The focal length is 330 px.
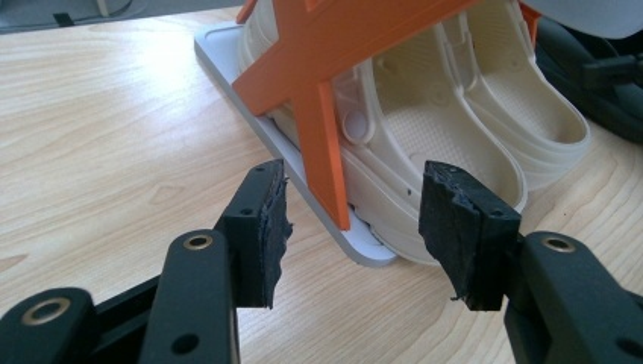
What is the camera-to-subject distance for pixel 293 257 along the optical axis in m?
0.197

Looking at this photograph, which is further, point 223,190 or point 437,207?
point 223,190

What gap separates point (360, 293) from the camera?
0.634ft

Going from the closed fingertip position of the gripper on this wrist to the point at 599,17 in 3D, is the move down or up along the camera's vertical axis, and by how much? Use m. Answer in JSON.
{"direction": "up", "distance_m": 0.046}

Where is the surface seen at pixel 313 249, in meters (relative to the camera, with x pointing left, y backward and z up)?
(0.004, -0.203, -0.042)

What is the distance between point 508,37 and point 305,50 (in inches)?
7.79

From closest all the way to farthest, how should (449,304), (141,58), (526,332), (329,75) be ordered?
(526,332)
(329,75)
(449,304)
(141,58)

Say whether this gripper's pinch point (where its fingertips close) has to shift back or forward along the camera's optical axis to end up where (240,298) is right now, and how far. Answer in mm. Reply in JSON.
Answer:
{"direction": "back", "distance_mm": 32}

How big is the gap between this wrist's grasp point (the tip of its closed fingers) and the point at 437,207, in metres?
0.029

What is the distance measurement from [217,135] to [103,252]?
10.4 cm

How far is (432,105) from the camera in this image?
0.734 ft

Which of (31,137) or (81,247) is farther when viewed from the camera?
(31,137)

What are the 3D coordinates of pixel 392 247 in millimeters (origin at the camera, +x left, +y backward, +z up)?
(-43, -197, -40)

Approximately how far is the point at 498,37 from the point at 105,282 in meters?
0.326

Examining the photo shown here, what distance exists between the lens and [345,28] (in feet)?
0.450

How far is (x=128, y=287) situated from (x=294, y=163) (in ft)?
0.395

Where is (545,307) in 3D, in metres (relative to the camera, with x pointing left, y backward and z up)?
(-0.041, -0.059, -0.023)

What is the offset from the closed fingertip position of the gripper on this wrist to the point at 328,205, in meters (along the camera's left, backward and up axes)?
(0.006, -0.089, -0.008)

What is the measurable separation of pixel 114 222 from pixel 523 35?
325 mm

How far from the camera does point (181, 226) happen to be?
193mm

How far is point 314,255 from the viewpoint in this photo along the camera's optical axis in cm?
20.1

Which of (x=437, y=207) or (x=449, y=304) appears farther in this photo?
(x=449, y=304)

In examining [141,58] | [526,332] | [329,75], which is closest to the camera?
[526,332]

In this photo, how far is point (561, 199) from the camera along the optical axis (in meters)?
0.283

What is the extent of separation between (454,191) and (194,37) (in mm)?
275

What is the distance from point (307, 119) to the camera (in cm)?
18.5

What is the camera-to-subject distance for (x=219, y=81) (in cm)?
27.0
